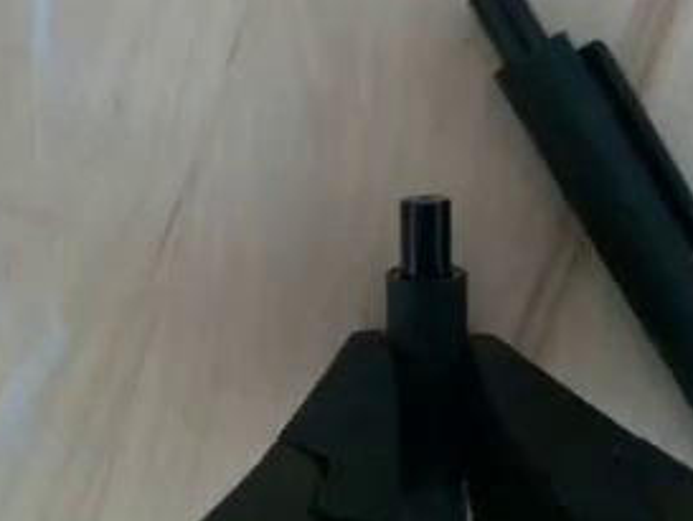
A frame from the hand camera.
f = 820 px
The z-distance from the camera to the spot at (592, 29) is 9.8 centimeters.
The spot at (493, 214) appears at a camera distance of 10.0 centimeters.
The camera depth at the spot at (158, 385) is 10.9 centimeters.
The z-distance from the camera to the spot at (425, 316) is 9.7 centimeters.
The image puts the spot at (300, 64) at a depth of 10.0 centimeters.
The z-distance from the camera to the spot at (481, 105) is 9.8 centimeters.
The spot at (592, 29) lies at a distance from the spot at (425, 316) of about 4.0 centimeters.
